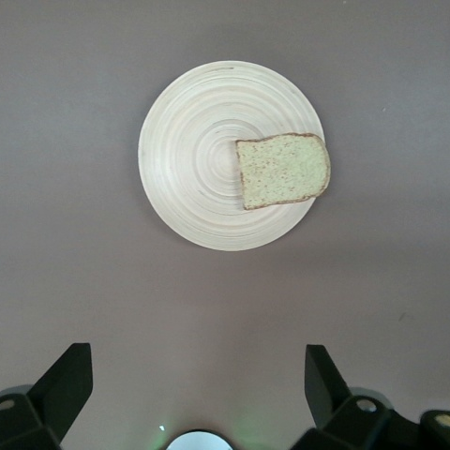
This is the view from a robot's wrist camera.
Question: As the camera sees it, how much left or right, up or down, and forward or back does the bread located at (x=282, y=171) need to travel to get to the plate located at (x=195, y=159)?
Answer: Left by 5.6 inches, up by 0.9 inches and forward by 1.2 inches.

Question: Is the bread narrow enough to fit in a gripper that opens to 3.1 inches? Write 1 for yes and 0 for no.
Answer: 0

